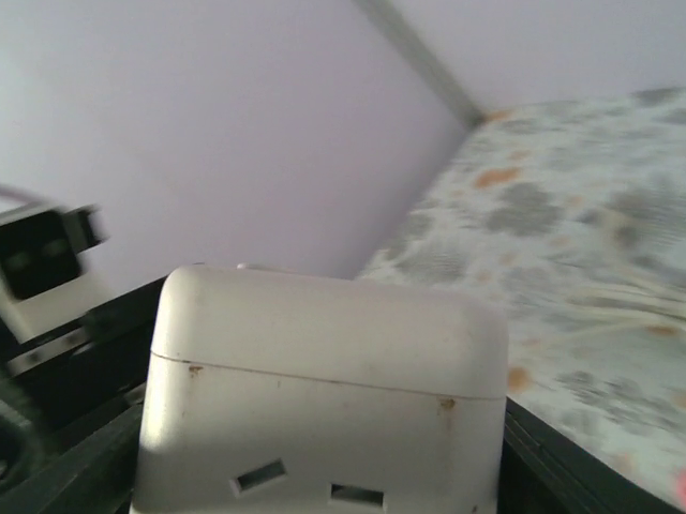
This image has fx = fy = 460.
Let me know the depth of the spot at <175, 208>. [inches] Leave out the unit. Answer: 28.6
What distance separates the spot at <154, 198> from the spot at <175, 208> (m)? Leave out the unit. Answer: 0.035
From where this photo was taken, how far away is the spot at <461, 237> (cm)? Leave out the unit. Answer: 66.6
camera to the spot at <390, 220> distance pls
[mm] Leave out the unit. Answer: 869
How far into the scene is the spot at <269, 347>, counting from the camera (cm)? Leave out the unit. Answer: 7.5
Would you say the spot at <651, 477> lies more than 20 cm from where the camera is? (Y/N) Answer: Y
